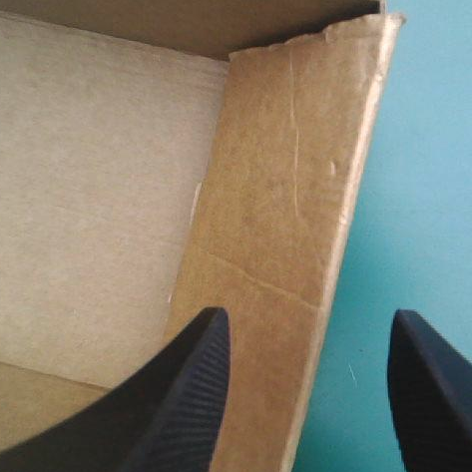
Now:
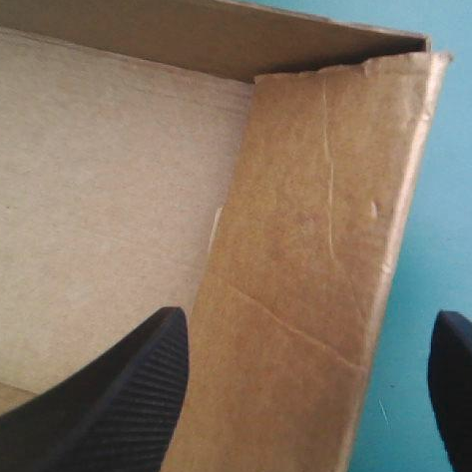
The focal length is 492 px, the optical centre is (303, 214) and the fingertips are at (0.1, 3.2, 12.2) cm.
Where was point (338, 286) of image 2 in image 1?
[302, 240]
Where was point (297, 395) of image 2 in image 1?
[266, 339]
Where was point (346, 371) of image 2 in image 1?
[308, 313]
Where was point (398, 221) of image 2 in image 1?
[354, 176]
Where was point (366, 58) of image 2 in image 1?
[327, 25]
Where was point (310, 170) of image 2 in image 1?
[279, 138]
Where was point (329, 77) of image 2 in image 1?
[295, 47]
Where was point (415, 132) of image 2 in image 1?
[369, 92]
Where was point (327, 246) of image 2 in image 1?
[293, 207]
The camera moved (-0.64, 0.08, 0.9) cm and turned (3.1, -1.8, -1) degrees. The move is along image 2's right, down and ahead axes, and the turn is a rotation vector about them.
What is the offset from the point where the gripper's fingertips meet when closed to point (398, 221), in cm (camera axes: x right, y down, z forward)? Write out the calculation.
Match in image 1: (354, 176)
Lens distortion: small
Corrected for the turn = (354, 176) rotated by (-3.1, 1.8, 1) degrees = (370, 204)
Disparity in x = 370 - 398 = -28 px
Pixels from centre = 370 - 303 = 67 px
Depth = (focal length * move right - pixels from centre * move ahead) / disparity = (492 * (-0.64) - 67 * 0.9) / (-28) = (-314.88 - 60.3) / (-28) = -375.18 / (-28) = 13.4 cm
Right of the camera = (x - centre x) * depth / focal length = (398 - 303) * 13.4 / 492 = 2.6 cm
Down from the camera = (y - centre y) * depth / focal length = (221 - 214) * 13.4 / 492 = 0.2 cm
From the fingertips = (right, down, depth) - fingertips = (2.6, 0.2, 13.4) - (0.1, 3.2, 12.2) = (2.5, -3.0, 1.2) cm
Would the fingertips close on that exact spot? no
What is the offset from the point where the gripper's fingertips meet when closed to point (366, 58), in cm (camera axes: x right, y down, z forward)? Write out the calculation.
Match in image 1: (327, 25)
Lens distortion: small
Corrected for the turn = (327, 25) rotated by (-3.1, 1.8, 1) degrees = (345, 55)
Disparity in x = 345 - 366 = -21 px
Pixels from centre = 345 - 303 = 42 px
Depth = (focal length * move right - pixels from centre * move ahead) / disparity = (492 * (-0.64) - 42 * 0.9) / (-21) = (-314.88 - 37.8) / (-21) = -352.68 / (-21) = 16.8 cm
Right of the camera = (x - centre x) * depth / focal length = (366 - 303) * 16.8 / 492 = 2.2 cm
Down from the camera = (y - centre y) * depth / focal length = (58 - 214) * 16.8 / 492 = -5.3 cm
From the fingertips = (right, down, depth) - fingertips = (2.2, -5.3, 16.8) - (0.1, 3.2, 12.2) = (2.1, -8.5, 4.6) cm
Would the fingertips close on that exact spot? no
